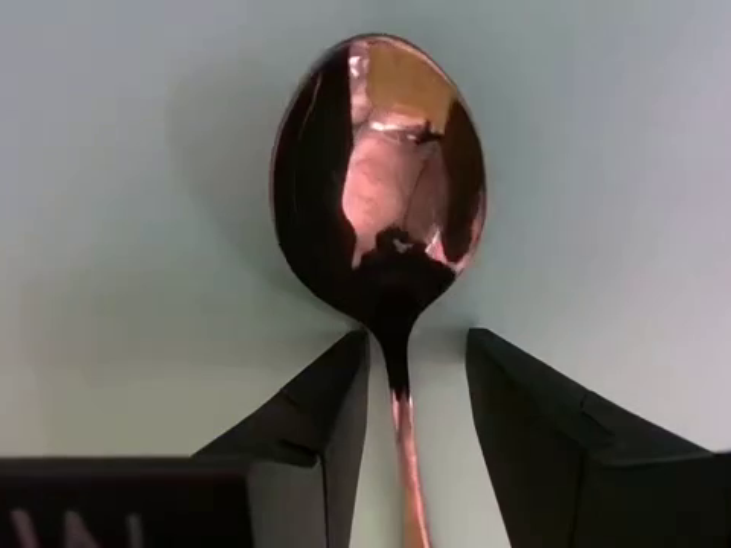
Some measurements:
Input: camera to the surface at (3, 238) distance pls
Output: approx. 89 millimetres
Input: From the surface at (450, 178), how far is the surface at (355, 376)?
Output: approx. 37 millimetres
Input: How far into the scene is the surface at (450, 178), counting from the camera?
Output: approx. 85 millimetres
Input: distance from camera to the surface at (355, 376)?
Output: approx. 82 millimetres
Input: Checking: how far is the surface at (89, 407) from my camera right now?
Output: approx. 99 millimetres
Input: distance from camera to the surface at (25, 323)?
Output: approx. 94 millimetres
